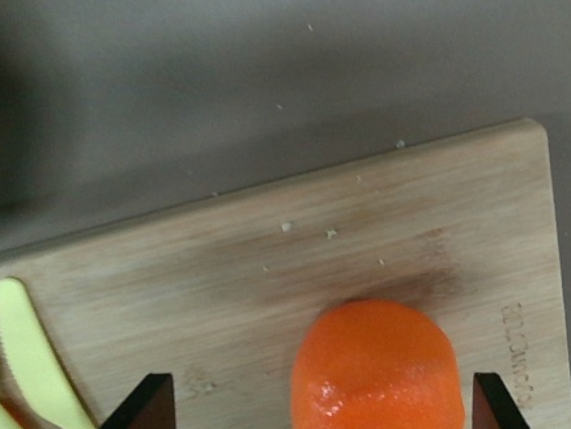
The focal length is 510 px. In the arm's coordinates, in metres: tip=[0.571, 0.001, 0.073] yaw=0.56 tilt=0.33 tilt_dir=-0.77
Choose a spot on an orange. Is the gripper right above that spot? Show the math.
Orange: pixel (376, 402)
Where the gripper would land: (321, 276)
Error right in the image ≈ 0.018 m
Error up in the image ≈ -0.021 m
Image right, in the arm's axes = (cos(yaw), sin(yaw)) = (cos(0.56), sin(0.56)) = (0.847, 0.531)
Image up, in the arm's axes = (-sin(yaw), cos(yaw)) = (-0.531, 0.847)
Move = error right * image right + error up * image up = 0.018 * (0.847, 0.531) + (-0.021) * (-0.531, 0.847) = (0.026, -0.008) m
Target = tip + move = (0.571, 0.001) + (0.026, -0.008) = (0.597, -0.007) m
Distance to move = sqrt(0.026^2 + (-0.008)^2) = 0.027 m
Lined up (within 0.02 m)? 0.027 >= 0.02, so no
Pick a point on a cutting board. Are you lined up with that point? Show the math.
Cutting board: pixel (205, 292)
Where the gripper would land: (321, 276)
Error right in the image ≈ -0.051 m
Error up in the image ≈ -0.004 m
Image right, in the arm's axes = (cos(yaw), sin(yaw)) = (cos(0.56), sin(0.56)) = (0.847, 0.531)
Image up, in the arm's axes = (-sin(yaw), cos(yaw)) = (-0.531, 0.847)
Move = error right * image right + error up * image up = -0.051 * (0.847, 0.531) + (-0.004) * (-0.531, 0.847) = (-0.041, -0.030) m
Target = tip + move = (0.571, 0.001) + (-0.041, -0.030) = (0.530, -0.029) m
Distance to move = sqrt((-0.041)^2 + (-0.030)^2) = 0.051 m
Lined up (within 0.02 m)? 0.051 >= 0.02, so no
